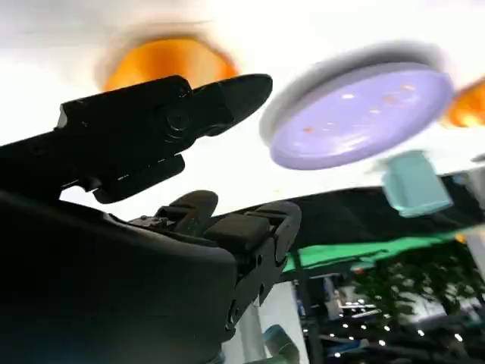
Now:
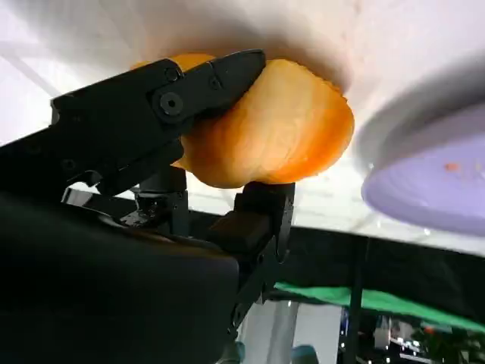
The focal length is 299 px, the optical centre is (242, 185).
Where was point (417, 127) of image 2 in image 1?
[281, 114]
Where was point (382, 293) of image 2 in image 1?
[314, 246]
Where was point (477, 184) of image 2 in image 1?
[322, 135]
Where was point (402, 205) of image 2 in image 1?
[293, 160]
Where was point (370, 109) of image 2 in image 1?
[257, 111]
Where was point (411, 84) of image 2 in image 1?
[271, 96]
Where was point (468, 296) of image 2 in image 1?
[368, 226]
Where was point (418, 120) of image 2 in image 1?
[280, 110]
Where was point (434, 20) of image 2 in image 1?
[269, 73]
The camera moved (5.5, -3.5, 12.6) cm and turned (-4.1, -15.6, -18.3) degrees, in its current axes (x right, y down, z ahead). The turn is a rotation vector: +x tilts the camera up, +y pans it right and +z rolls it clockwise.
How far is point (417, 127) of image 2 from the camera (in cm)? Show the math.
Same point in image 1: (281, 114)
Lens distortion: small
Corrected for the turn = (281, 114) rotated by (4.1, 15.6, 18.3) degrees = (397, 115)
Disparity in x = 397 - 417 = -20 px
Pixels from centre = 397 - 242 = 155 px
Depth = (focal length * move right - pixels from centre * move ahead) / disparity = (299 * 5.5 - 155 * 12.6) / (-20) = (1644.5 - 1953) / (-20) = -308.5 / (-20) = 15.4 cm
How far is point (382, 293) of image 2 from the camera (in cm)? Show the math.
Same point in image 1: (314, 246)
Lens distortion: small
Corrected for the turn = (314, 246) rotated by (4.1, 15.6, 18.3) degrees = (383, 264)
Disparity in y = 264 - 293 = -29 px
Pixels from centre = 264 - 185 = 79 px
Depth = (focal length * move down - pixels from centre * move ahead) / disparity = (299 * (-3.5) - 79 * 12.6) / (-29) = (-1046.5 - 995.4) / (-29) = -2041.9 / (-29) = 70.4 cm
